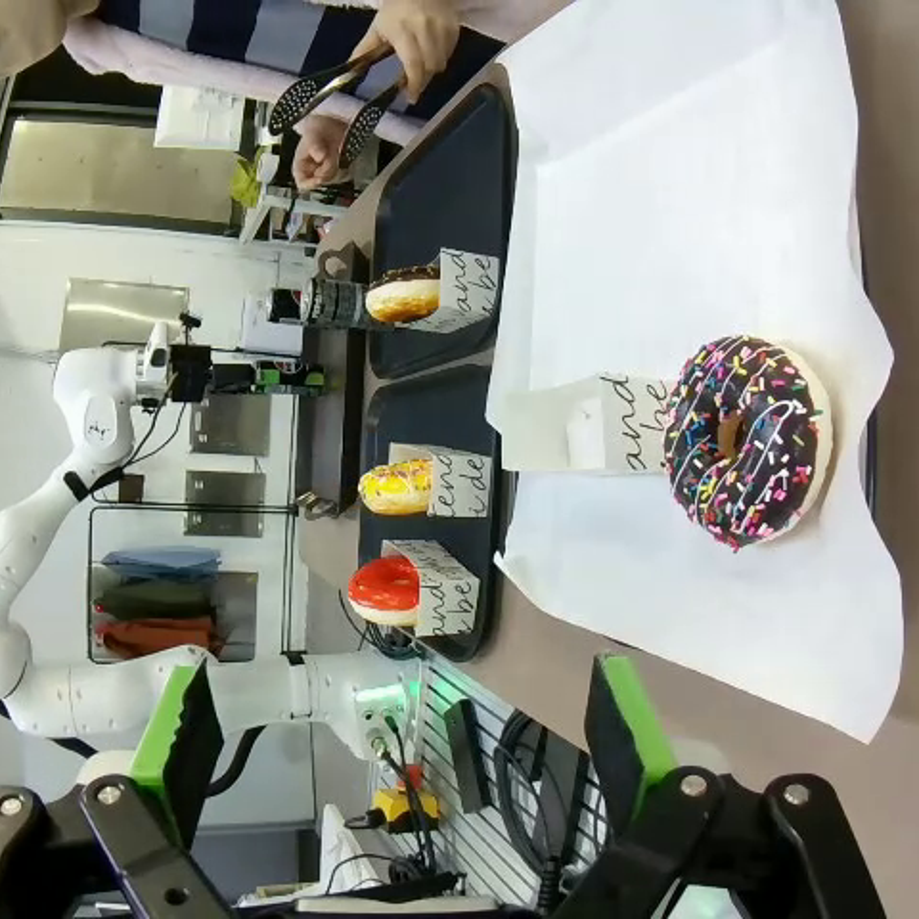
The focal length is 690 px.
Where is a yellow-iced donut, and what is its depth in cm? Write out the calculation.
Location: (393, 489)
Edges: (395, 464), (395, 514)
Size in the image = 514 − 464 = 50 px
Actual size ≈ 4.1 cm
Depth = focal length × actual size / size in the image = 690 × 4.1 / 50 = 56.6 cm
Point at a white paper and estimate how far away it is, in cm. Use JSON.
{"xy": [448, 588], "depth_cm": 56.0}
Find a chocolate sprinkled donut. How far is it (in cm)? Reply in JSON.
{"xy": [747, 435], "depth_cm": 26.5}
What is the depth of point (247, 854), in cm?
386.5
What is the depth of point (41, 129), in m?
3.397
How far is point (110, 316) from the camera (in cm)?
359.5
